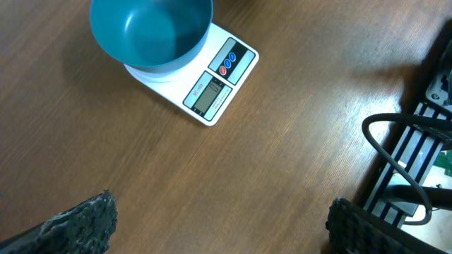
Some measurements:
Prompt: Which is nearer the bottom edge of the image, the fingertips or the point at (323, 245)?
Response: the point at (323, 245)

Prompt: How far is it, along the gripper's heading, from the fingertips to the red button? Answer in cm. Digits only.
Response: 31.4

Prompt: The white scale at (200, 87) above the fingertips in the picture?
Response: yes

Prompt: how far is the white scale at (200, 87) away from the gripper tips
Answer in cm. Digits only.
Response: 30.1

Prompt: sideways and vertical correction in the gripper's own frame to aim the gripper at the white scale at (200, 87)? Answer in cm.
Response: left 4.3; down 3.4

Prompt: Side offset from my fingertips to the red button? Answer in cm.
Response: left 0.5

